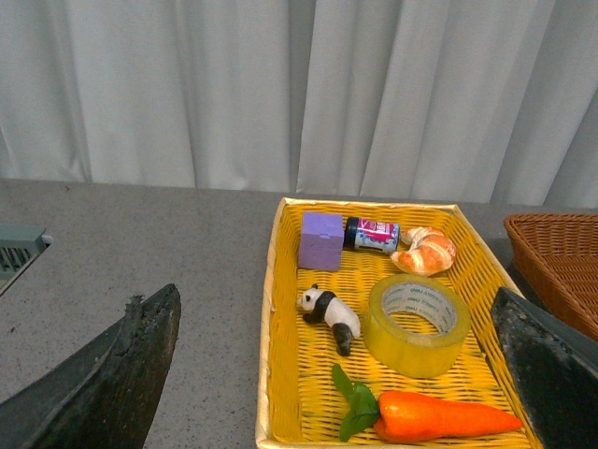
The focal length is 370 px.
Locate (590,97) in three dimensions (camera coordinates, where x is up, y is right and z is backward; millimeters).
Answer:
(229, 505, -641)

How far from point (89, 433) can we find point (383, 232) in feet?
1.663

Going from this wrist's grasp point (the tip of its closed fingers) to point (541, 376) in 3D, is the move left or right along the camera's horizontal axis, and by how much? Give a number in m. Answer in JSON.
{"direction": "right", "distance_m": 0.043}

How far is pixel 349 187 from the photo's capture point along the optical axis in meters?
0.737

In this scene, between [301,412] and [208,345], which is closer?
[301,412]

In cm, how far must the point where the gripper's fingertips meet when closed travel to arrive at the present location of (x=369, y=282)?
42.9

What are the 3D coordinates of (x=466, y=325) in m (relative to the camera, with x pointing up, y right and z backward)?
(-0.101, 0.177, -0.392)

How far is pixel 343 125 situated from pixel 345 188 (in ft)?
0.427

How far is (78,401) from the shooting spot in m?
0.061

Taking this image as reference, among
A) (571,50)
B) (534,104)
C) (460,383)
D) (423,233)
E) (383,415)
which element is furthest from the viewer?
(534,104)

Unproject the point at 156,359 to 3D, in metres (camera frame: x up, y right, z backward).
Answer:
(-0.030, -0.033, -0.085)

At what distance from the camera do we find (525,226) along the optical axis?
577mm

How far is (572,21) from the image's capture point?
0.591 metres

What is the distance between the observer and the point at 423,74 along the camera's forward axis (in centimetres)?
59.9

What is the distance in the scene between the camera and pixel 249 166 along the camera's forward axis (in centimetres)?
70.8

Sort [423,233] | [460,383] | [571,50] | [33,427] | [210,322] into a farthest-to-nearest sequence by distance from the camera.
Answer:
[571,50] > [423,233] > [210,322] > [460,383] > [33,427]

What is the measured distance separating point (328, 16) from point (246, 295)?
1.387 feet

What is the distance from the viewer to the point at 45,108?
2.127 ft

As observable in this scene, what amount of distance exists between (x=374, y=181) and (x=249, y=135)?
252mm

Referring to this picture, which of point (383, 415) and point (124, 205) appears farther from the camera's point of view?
point (124, 205)

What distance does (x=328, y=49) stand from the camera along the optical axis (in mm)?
574

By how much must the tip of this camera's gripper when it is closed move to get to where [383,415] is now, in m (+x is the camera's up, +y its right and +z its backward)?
(-0.144, 0.064, -0.221)

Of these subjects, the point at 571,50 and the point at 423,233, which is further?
the point at 571,50

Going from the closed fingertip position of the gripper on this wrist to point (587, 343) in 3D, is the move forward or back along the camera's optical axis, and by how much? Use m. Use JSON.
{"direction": "back", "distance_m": 0.026}

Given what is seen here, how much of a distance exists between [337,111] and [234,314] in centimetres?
38.1

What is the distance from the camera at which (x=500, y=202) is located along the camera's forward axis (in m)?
0.761
